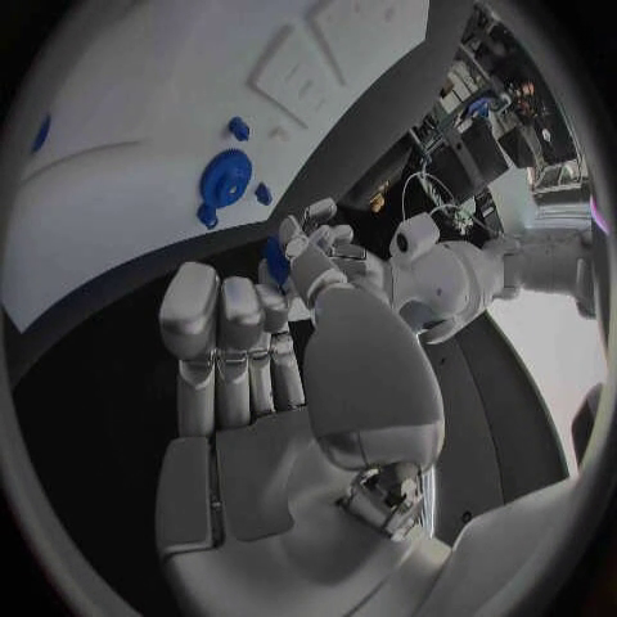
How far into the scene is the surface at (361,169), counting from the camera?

0.484 m

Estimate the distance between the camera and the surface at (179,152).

0.097 m

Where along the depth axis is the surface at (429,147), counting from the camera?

0.788 m

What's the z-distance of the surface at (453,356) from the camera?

1.816 m

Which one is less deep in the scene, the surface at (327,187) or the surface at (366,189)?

the surface at (327,187)

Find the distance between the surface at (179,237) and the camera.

0.172 m

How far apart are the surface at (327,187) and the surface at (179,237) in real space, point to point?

0.384 m

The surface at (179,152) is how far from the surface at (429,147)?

1.398 m

